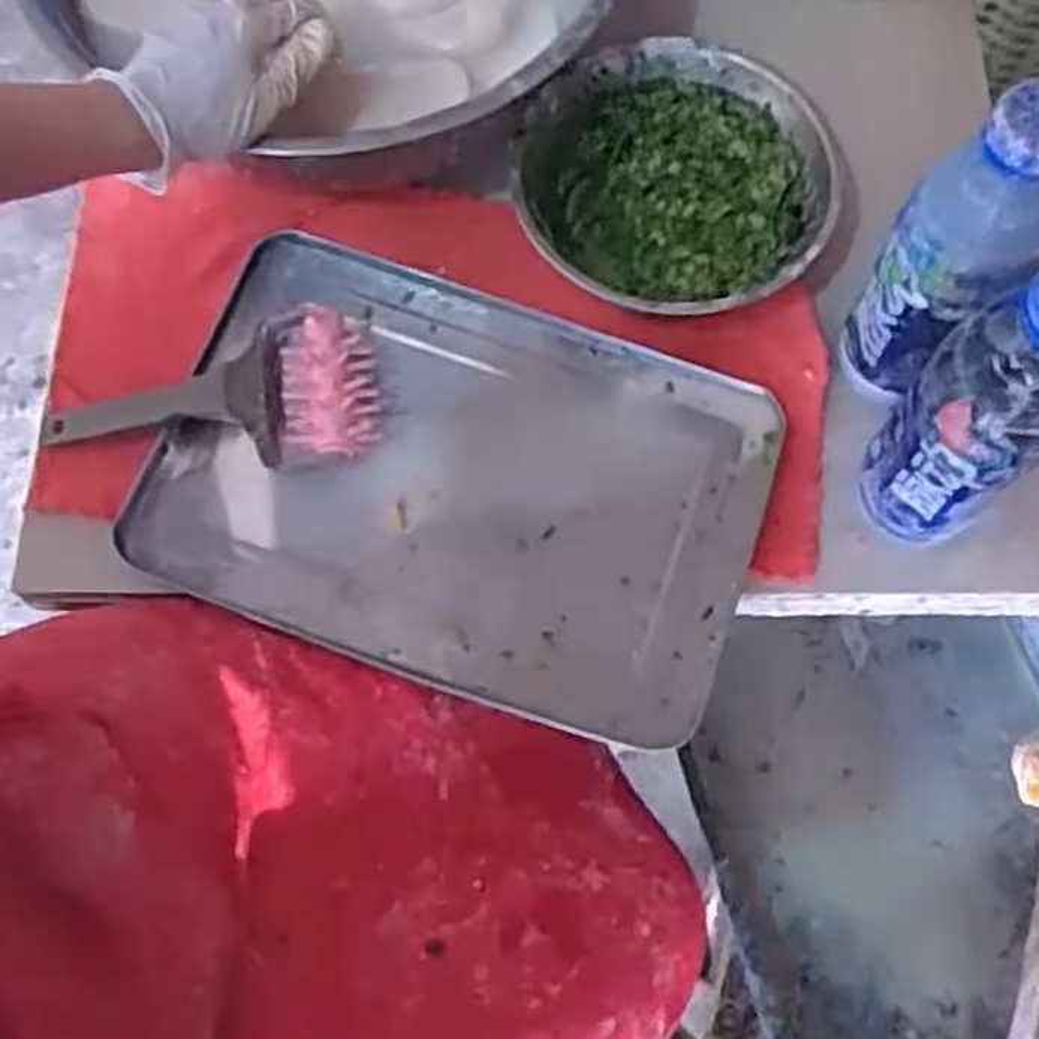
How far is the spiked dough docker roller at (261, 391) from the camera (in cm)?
61.7
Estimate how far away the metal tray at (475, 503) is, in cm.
61.3
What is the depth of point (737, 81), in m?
0.618
